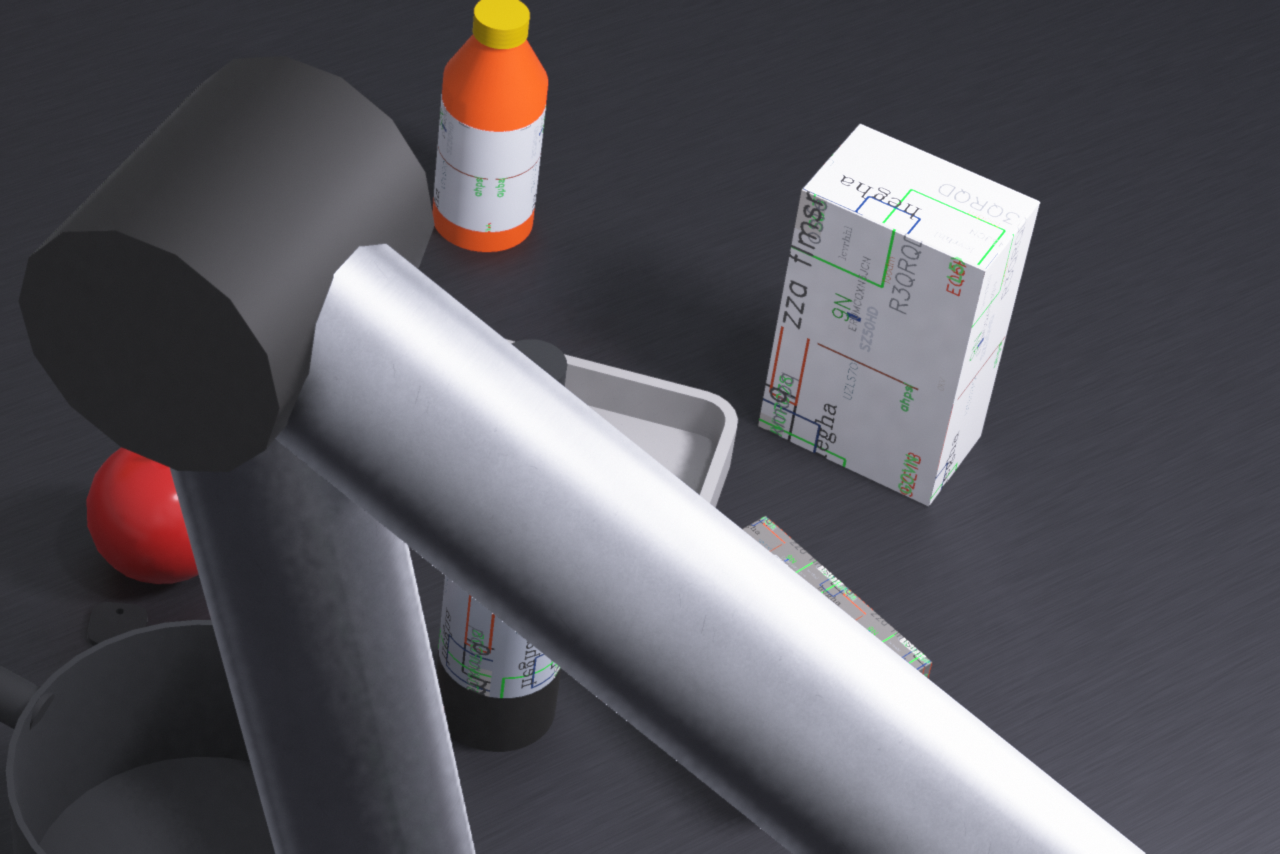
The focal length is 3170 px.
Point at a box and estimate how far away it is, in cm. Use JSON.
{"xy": [895, 312], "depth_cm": 161.7}
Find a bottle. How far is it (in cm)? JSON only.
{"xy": [490, 133], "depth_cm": 173.6}
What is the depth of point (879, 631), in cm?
151.9
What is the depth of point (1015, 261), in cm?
162.1
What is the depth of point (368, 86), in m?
1.891
